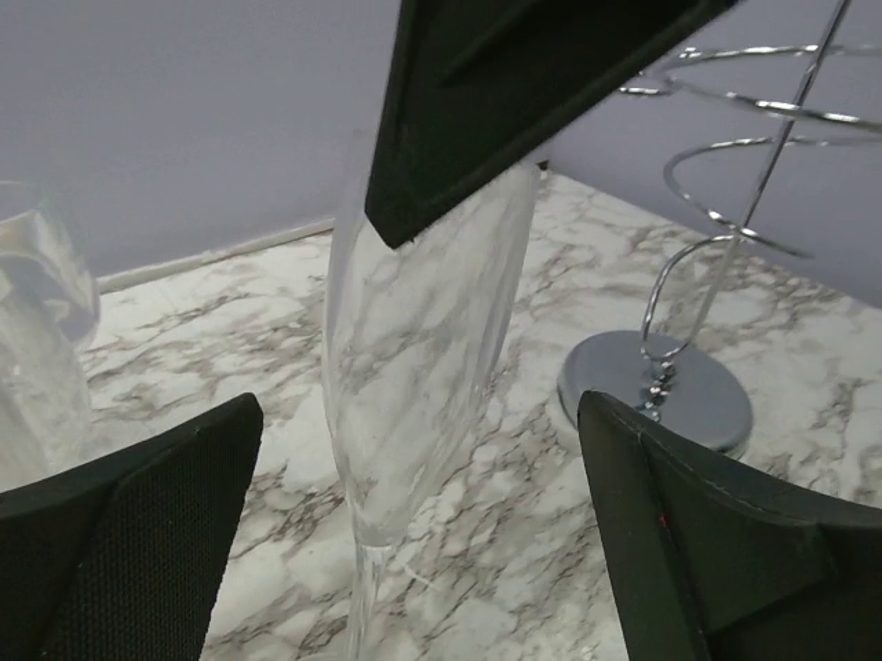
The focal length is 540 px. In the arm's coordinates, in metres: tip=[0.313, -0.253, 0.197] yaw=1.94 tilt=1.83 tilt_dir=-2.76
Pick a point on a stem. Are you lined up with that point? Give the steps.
Stem: pixel (372, 558)
Spot straight below the gripper: (419, 404)
Error right in the image ≈ -0.024 m
Error up in the image ≈ 0.065 m (measured parallel to the ground, though from here the point appears below the landing spot)
Image right, in the arm's axes = (cos(yaw), sin(yaw)) = (cos(1.94), sin(1.94)) = (-0.361, 0.933)
Image up, in the arm's axes = (-sin(yaw), cos(yaw)) = (-0.933, -0.361)
Move = error right × image right + error up × image up = -0.024 × (-0.361, 0.933) + 0.065 × (-0.933, -0.361) = (-0.052, -0.046) m
New position = tip + move = (0.313, -0.253) + (-0.052, -0.046) = (0.261, -0.299) m
Distance to move = √((-0.052)² + (-0.046)²) = 0.069 m
Lined up (within 0.02 m)? 0.069 ≥ 0.02, so no
